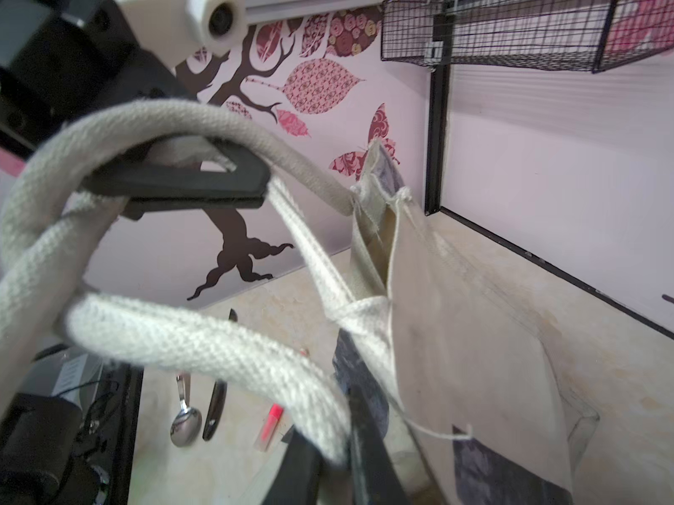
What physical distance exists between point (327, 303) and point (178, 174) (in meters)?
0.088

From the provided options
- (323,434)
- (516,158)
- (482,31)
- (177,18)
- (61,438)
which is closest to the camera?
(323,434)

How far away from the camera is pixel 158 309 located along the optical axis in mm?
83

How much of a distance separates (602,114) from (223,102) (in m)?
0.597

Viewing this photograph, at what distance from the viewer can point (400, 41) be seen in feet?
1.707

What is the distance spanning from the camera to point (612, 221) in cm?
45.5

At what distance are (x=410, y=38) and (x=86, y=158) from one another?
0.607 meters

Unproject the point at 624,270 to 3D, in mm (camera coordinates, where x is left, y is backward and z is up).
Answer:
(-461, -463, -26)

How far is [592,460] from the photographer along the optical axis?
31.2cm

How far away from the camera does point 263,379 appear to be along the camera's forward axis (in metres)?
0.075

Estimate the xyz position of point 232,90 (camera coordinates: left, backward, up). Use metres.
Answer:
(0.180, -0.476, 0.262)

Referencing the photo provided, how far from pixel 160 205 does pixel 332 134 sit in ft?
1.640

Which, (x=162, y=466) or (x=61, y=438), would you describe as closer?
(x=61, y=438)

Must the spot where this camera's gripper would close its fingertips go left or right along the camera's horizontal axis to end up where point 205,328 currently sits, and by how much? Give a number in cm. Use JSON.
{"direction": "left", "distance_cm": 3.5}

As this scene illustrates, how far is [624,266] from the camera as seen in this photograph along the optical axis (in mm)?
461

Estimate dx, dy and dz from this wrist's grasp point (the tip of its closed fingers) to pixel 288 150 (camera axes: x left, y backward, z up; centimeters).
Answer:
(2.4, -5.1, 9.7)

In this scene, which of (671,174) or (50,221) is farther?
(671,174)

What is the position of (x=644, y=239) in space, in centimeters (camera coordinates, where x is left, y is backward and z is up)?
(-45.8, -42.8, 1.9)

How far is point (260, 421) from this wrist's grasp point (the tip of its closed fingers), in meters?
0.346

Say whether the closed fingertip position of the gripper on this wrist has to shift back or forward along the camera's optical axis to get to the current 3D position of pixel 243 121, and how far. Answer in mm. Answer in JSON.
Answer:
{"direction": "forward", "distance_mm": 41}

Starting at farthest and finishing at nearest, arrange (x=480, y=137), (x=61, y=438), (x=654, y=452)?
(x=480, y=137)
(x=654, y=452)
(x=61, y=438)

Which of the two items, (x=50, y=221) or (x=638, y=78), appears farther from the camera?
(x=638, y=78)

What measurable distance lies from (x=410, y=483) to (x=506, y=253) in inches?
19.93

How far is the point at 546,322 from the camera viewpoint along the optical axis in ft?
1.455

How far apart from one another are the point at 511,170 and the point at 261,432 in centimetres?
61.7

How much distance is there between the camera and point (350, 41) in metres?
0.518

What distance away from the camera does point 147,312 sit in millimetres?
81
